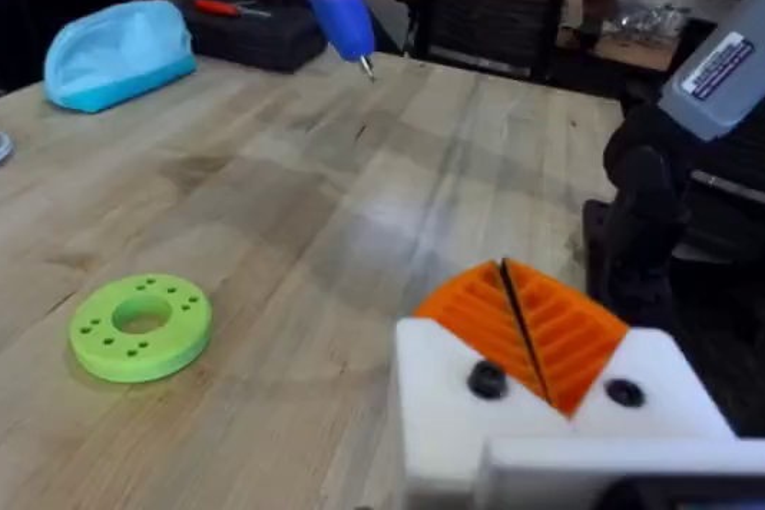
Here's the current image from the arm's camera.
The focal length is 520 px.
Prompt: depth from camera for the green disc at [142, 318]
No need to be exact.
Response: 37 centimetres.

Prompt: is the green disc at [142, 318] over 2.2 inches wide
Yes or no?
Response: Yes.

